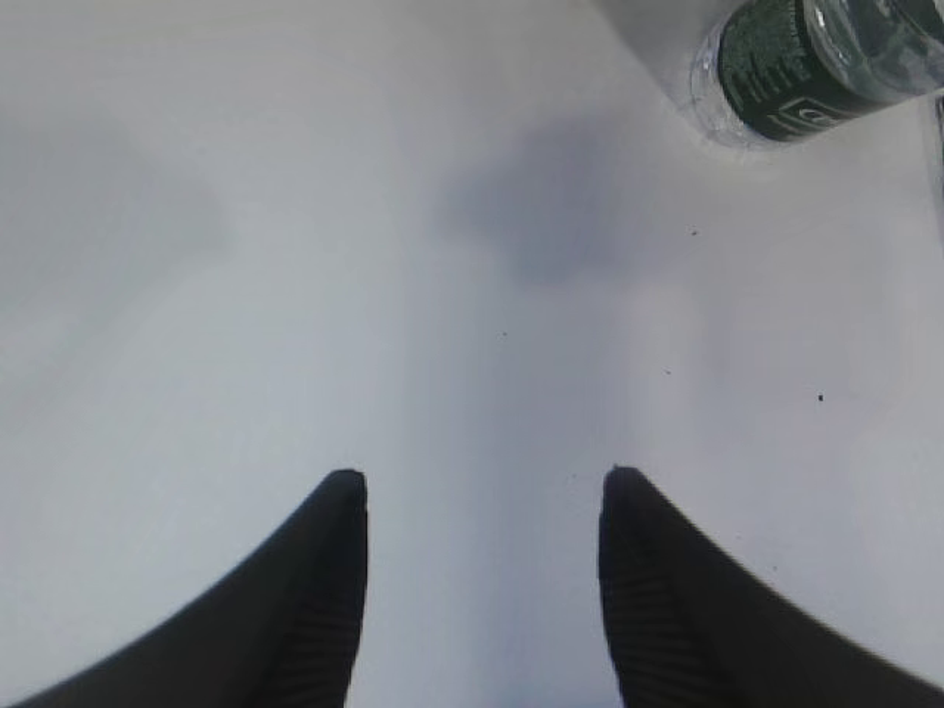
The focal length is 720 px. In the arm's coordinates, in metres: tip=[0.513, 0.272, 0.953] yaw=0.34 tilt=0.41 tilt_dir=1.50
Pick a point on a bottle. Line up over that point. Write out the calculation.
Bottle: pixel (788, 70)
Going straight down, the gripper lands at: (403, 411)
Offset right in the image ≈ 0.124 m
Offset up in the image ≈ 0.122 m
Image right, in the arm's axes = (cos(yaw), sin(yaw)) = (cos(0.34), sin(0.34)) = (0.943, 0.333)
Image up, in the arm's axes = (-sin(yaw), cos(yaw)) = (-0.333, 0.943)
Move = offset right * image right + offset up * image up = 0.124 * (0.943, 0.333) + 0.122 * (-0.333, 0.943) = (0.076, 0.156) m
New position = tip + move = (0.513, 0.272) + (0.076, 0.156) = (0.589, 0.428) m
Distance to move = sqrt(0.076^2 + 0.156^2) = 0.174 m
Lined up already (within 0.02 m)? 0.174 >= 0.02, so no
